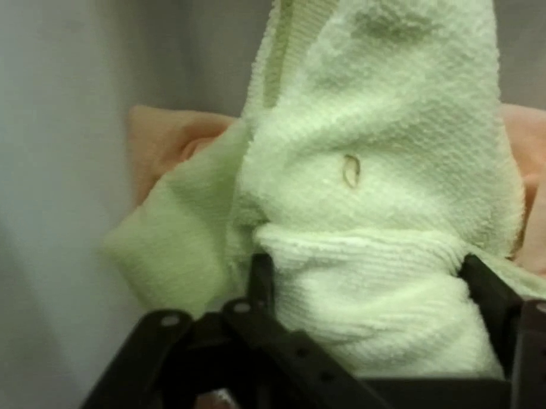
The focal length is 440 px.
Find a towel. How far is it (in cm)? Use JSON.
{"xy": [376, 308], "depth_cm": 13.4}
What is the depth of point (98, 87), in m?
0.164
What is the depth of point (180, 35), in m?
0.168
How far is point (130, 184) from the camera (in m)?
0.183
